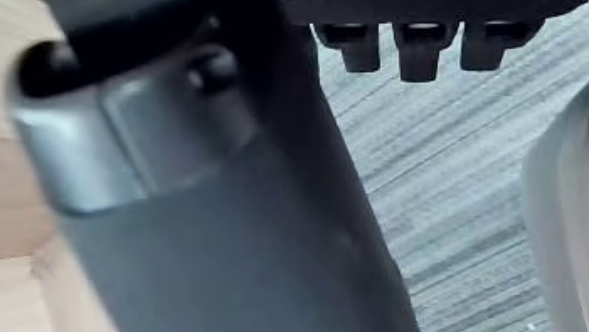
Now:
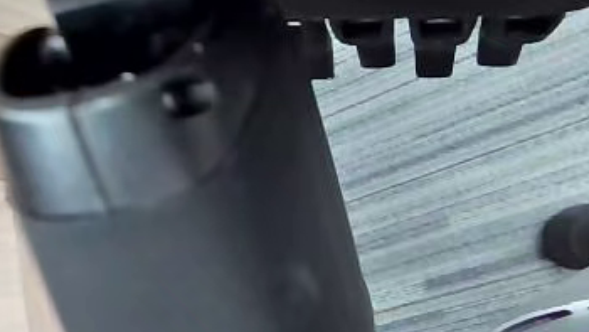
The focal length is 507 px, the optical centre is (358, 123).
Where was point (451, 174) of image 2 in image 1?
[408, 179]
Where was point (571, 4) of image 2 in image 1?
on the gripper
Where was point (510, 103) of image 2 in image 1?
[447, 106]
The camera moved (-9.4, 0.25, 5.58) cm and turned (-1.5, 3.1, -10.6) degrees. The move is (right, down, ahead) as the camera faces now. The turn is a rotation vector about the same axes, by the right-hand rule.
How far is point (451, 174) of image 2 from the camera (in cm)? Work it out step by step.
Match in image 1: (408, 179)
Lens distortion: small
Without the rotation = (408, 179) rotated by (1.5, -3.1, 10.6) degrees = (371, 171)
Shift in x = 371 - 451 = -80 px
Pixels from centre = 371 - 358 = 13 px
Depth = (focal length * move right - pixels from centre * move ahead) / shift = (507 * (-9.4) - 13 * 5.58) / (-80) = (-4765.8 - 72.54) / (-80) = -4838.34 / (-80) = 60.5 cm
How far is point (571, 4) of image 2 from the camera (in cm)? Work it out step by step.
Match in image 1: it moves with the camera, so can't triangulate
Depth by eye: about 7.7 cm
